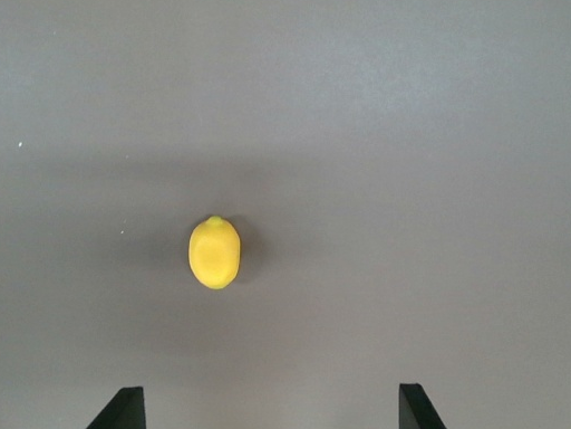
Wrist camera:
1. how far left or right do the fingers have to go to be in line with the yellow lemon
3.4 in to the left
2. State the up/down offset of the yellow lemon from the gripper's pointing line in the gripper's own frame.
0.4 in up
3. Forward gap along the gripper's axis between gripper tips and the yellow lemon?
13.5 in
